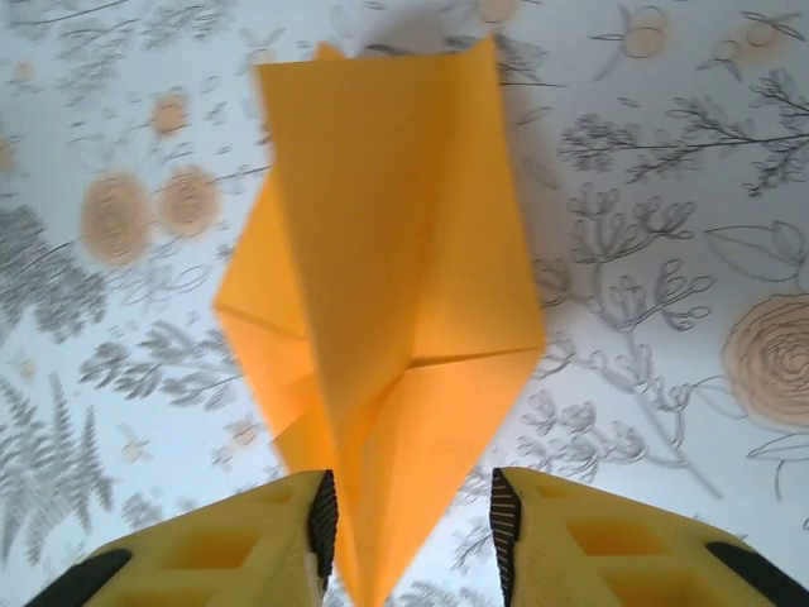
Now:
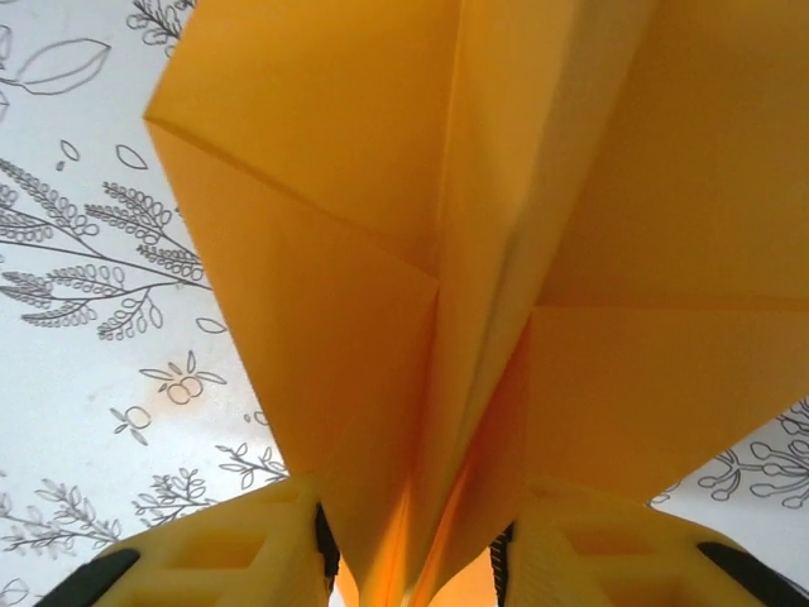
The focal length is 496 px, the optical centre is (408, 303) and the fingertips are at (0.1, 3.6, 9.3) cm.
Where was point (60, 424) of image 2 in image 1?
[186, 461]
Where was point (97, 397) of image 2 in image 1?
[204, 445]
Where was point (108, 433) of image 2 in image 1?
[209, 465]
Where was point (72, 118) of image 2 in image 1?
[196, 300]
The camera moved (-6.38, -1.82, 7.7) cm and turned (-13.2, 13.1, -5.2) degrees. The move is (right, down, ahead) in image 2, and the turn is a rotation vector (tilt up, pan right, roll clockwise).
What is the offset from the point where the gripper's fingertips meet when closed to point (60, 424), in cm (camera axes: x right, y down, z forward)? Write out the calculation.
Same point in image 1: (186, 461)
Lens distortion: small
With the camera's turn undone = (186, 461) rotated by (13.2, -13.1, 5.2) degrees = (35, 327)
Shift in y = 327 - 424 = -97 px
Pixels from centre = 327 - 303 = 24 px
Depth = (focal length * move down - pixels from centre * move ahead) / shift = (496 * (-1.82) - 24 * 7.7) / (-97) = (-902.72 - 184.8) / (-97) = -1087.52 / (-97) = 11.2 cm
Right of the camera ≈ -8.0 cm
Down from the camera ≈ 2.8 cm
Offset = (right, down, depth) - fingertips = (-8.0, 2.8, 11.2) - (0.1, 3.6, 9.3) = (-8.1, -0.8, 1.9) cm
Would the fingertips close on that exact spot? no
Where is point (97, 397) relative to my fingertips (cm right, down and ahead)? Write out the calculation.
Same point in image 1: (204, 445)
Lens distortion: small
With the camera's turn undone = (204, 445) rotated by (13.2, -13.1, 5.2) degrees = (57, 311)
Shift in y = 311 - 397 = -86 px
Pixels from centre = 311 - 303 = 8 px
Depth = (focal length * move down - pixels from centre * move ahead) / shift = (496 * (-1.82) - 8 * 7.7) / (-86) = (-902.72 - 61.6) / (-86) = -964.32 / (-86) = 11.2 cm
Right of the camera = (x - centre x) * depth / focal length = (97 - 408) * 11.2 / 496 = -7.0 cm
Down from the camera = (y - centre y) * depth / focal length = (397 - 303) * 11.2 / 496 = 2.1 cm
Offset = (right, down, depth) - fingertips = (-7.0, 2.1, 11.2) - (0.1, 3.6, 9.3) = (-7.1, -1.5, 1.9) cm
Would the fingertips close on that exact spot? no
